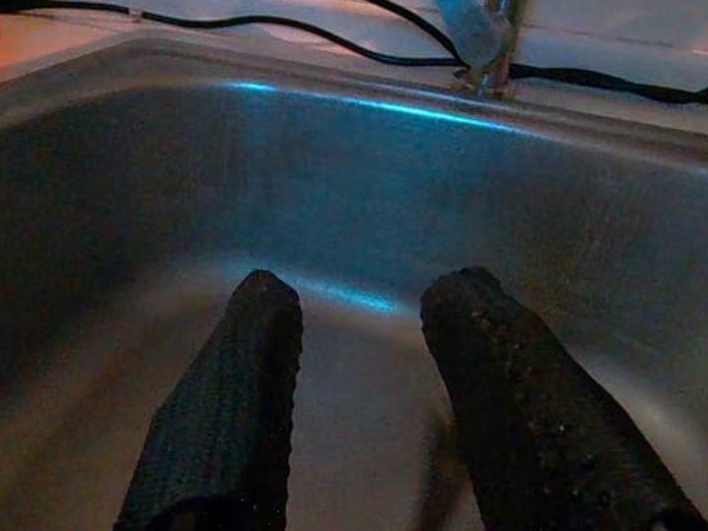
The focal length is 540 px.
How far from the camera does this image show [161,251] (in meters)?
0.37

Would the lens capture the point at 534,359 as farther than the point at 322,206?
No

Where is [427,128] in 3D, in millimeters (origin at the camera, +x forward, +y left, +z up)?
(335, -46, 86)

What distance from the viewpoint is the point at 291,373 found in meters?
0.08

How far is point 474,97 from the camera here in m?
0.34

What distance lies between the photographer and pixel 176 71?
13.69 inches

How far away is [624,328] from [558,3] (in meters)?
0.22

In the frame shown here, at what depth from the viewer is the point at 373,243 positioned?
1.237 feet

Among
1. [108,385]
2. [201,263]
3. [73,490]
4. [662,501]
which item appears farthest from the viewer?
[201,263]

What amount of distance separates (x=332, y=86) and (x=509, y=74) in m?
0.13

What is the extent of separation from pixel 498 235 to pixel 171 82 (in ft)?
0.77

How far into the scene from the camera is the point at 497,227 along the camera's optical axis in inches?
13.67

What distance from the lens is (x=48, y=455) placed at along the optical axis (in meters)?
0.29

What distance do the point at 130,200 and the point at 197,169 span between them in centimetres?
4.9

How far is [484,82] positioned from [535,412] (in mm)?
318

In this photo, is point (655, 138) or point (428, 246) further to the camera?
point (428, 246)

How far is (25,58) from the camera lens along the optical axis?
332 millimetres

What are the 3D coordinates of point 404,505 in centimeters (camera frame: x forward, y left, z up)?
(31.0, -2.9, -13.8)

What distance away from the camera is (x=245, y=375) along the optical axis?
0.07m

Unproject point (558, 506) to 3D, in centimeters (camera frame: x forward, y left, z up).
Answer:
(6.1, -2.3, -2.7)

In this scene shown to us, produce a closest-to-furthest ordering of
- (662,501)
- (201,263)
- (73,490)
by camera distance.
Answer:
(662,501), (73,490), (201,263)

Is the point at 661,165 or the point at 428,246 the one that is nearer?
the point at 661,165

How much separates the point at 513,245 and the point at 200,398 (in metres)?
0.31
